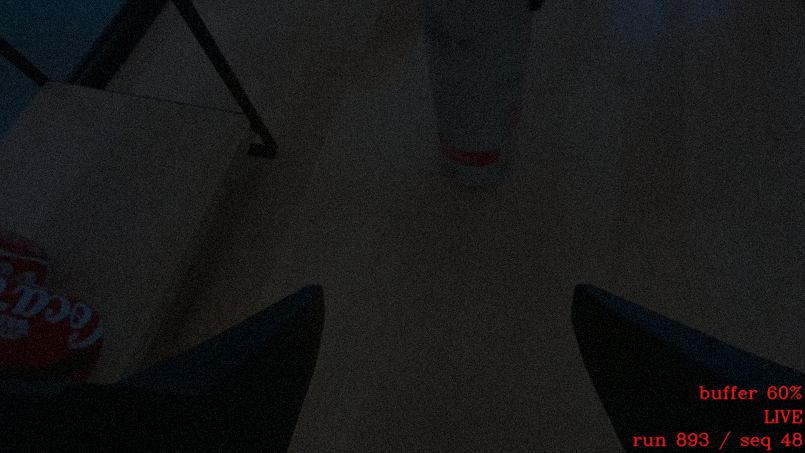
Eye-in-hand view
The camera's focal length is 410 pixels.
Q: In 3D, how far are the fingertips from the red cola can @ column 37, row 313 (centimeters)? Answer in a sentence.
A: I'd put it at 21.4 cm.
